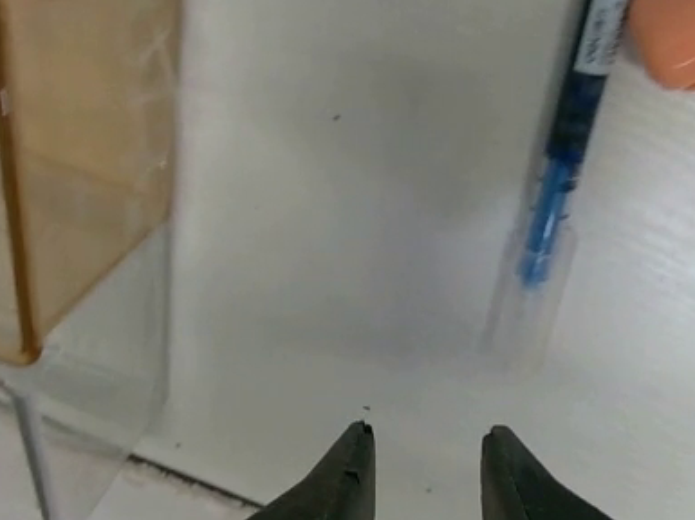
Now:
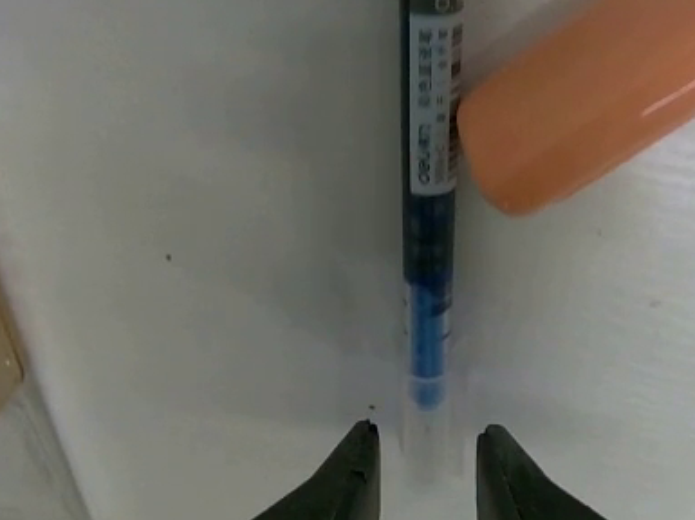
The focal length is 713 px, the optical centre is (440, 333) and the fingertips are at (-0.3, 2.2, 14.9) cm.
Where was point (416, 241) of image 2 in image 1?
[566, 116]
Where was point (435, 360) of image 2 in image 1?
[551, 238]
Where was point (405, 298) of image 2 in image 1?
[539, 176]
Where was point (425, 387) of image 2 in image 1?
[534, 263]
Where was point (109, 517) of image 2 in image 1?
[184, 392]
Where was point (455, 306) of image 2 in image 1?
[576, 193]
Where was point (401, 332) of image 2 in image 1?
[524, 212]
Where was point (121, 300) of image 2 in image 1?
[279, 154]
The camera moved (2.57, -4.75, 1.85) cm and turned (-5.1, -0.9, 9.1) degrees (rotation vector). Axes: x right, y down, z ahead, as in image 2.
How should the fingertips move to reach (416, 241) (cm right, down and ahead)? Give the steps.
In image 1: (566, 116)
Lens distortion: small
Without the rotation = (566, 116) rotated by (5.1, 0.9, -9.1) degrees = (540, 25)
Parallax in y = 25 − 241 = -216 px
Pixels from centre = 25 − 333 = -308 px
Depth = (focal length × move down − pixels from centre × move ahead) ÷ parallax = (713 × (-4.75) − (-308) × 1.85) ÷ (-216) = (-3386.75 − (-569.8)) ÷ (-216) = -2816.95 ÷ (-216) = 13.0 cm
Right of the camera = (x − centre x) × depth ÷ focal length = (416 − 440) × 13.0 ÷ 713 = -0.4 cm
Down from the camera = (y − centre y) × depth ÷ focal length = (241 − 333) × 13.0 ÷ 713 = -1.7 cm
From the fingertips = (right, down, depth) − fingertips = (-0.4, -1.7, 13.0) − (-0.3, 2.2, 14.9) = (-0.1, -3.9, -1.9) cm
Is that point where the fingertips would close? no
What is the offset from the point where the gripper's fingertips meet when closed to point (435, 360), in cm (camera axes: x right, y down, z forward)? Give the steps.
In image 1: (551, 238)
Lens distortion: small
Without the rotation = (551, 238) rotated by (5.1, 0.9, -9.1) degrees = (543, 155)
Parallax in y = 155 − 360 = -205 px
Pixels from centre = 155 − 333 = -178 px
Depth = (focal length × move down − pixels from centre × move ahead) ÷ parallax = (713 × (-4.75) − (-178) × 1.85) ÷ (-205) = (-3386.75 − (-329.3)) ÷ (-205) = -3057.45 ÷ (-205) = 14.9 cm
Right of the camera = (x − centre x) × depth ÷ focal length = (435 − 440) × 14.9 ÷ 713 = -0.1 cm
Down from the camera = (y − centre y) × depth ÷ focal length = (360 − 333) × 14.9 ÷ 713 = 0.6 cm
From the fingertips = (right, down, depth) − fingertips = (-0.1, 0.6, 14.9) − (-0.3, 2.2, 14.9) = (0.2, -1.6, 0.0) cm
Is that point where the fingertips would close? maybe
